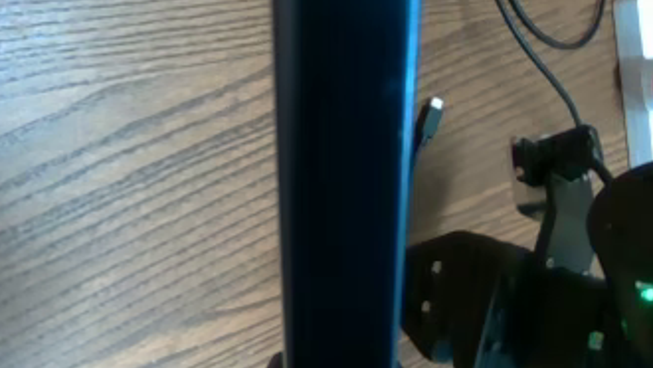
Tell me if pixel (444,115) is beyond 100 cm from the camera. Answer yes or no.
No.

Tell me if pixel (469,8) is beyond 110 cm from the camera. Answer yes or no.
No.

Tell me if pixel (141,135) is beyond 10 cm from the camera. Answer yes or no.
Yes.

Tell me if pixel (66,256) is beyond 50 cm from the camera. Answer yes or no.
No.

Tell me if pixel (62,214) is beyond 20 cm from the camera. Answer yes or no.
Yes.

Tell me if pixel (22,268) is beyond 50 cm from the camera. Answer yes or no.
No.

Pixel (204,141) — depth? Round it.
Pixel (204,141) lies at roughly 32 cm from the camera.

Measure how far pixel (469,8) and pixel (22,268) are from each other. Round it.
The actual distance between pixel (469,8) and pixel (22,268) is close to 32 cm.

